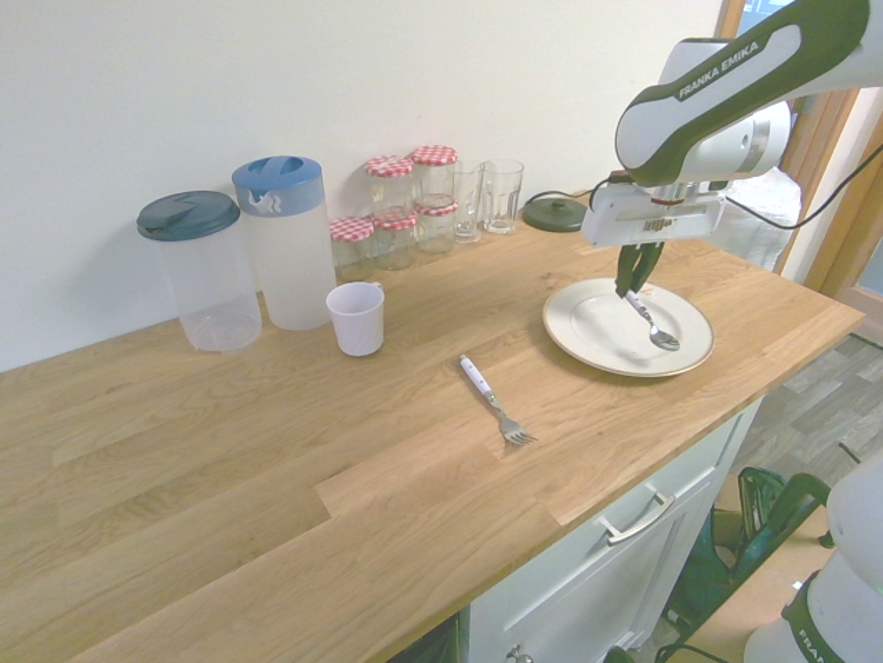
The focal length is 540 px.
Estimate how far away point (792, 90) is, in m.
0.414
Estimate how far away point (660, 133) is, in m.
0.516
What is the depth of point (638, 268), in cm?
78.5
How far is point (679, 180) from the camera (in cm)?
55.4
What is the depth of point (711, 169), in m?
0.546
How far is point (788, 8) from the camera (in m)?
0.401
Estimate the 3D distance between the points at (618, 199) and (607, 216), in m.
0.024
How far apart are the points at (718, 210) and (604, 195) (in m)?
0.173
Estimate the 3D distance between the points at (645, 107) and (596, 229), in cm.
19.3
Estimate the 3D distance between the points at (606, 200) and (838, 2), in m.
0.322
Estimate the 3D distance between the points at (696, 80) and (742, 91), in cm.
5.1
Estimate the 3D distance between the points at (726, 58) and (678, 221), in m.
0.303
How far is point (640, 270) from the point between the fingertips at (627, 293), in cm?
4.7
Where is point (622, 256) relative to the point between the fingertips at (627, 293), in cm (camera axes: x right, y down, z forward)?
-2.1, -5.0, -4.3
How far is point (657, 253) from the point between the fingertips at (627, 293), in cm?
7.7
